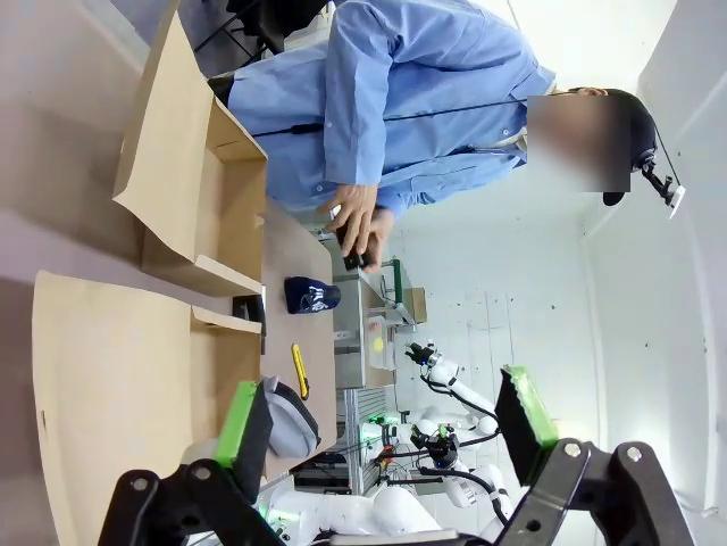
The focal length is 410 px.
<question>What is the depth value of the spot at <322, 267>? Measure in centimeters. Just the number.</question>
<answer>120.2</answer>
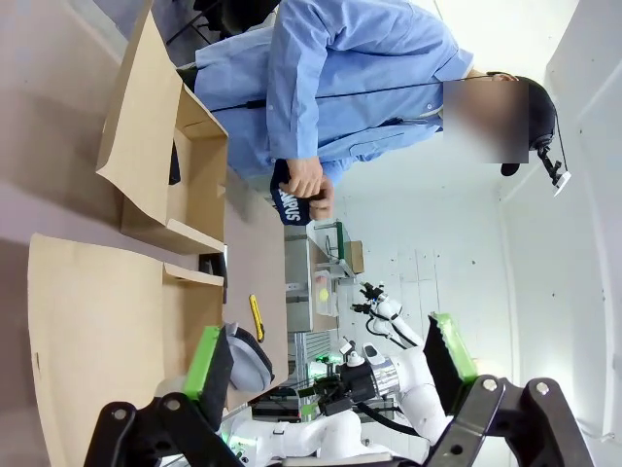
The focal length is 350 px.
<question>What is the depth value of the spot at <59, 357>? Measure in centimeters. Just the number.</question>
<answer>25.0</answer>
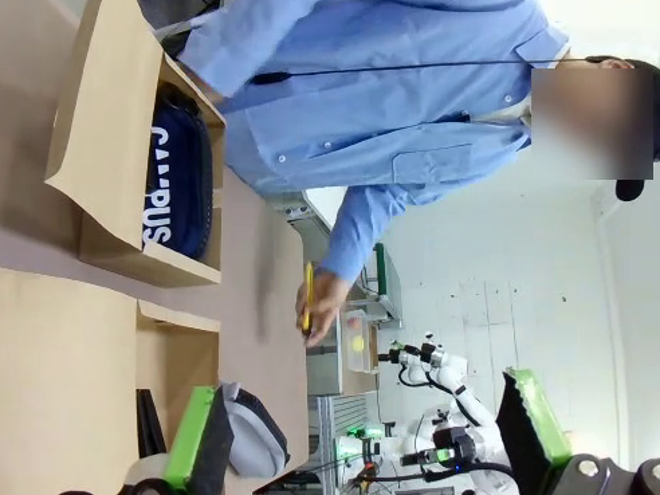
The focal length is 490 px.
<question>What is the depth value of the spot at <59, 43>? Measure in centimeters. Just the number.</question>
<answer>44.9</answer>
